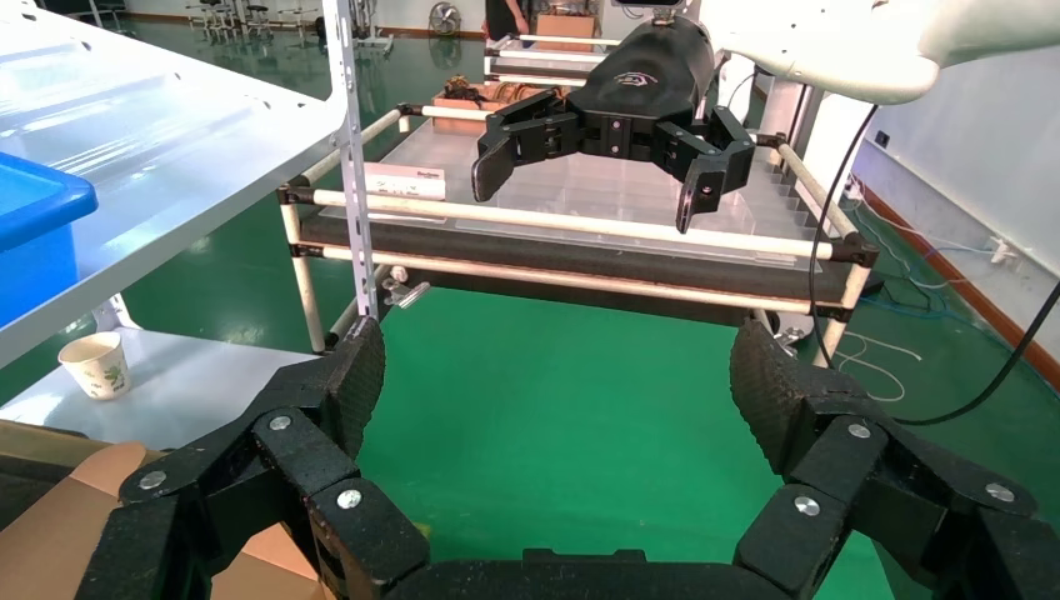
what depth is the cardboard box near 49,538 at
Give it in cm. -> 39.9
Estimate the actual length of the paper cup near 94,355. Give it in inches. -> 3.7
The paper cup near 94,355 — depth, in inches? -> 30.7
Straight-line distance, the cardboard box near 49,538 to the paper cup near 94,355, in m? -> 0.480
